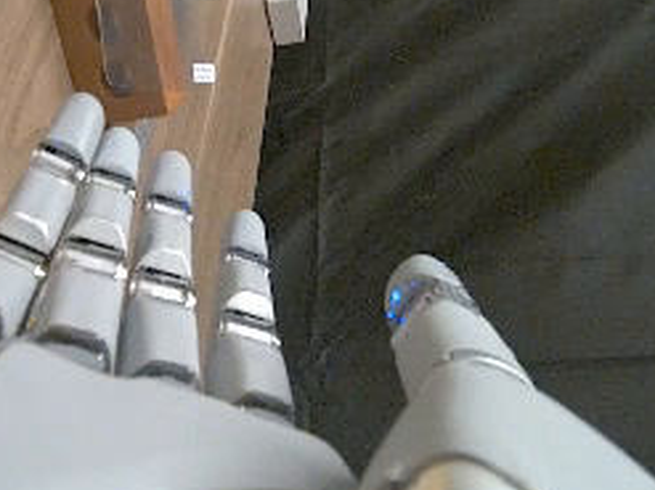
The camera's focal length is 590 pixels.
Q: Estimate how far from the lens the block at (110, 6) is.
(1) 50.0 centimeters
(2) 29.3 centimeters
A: 2
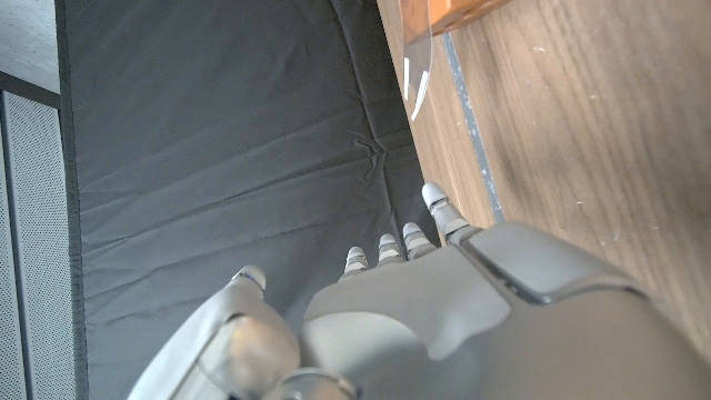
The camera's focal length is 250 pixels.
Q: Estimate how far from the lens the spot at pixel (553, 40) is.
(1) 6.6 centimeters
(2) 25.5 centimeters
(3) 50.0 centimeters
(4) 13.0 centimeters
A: 4
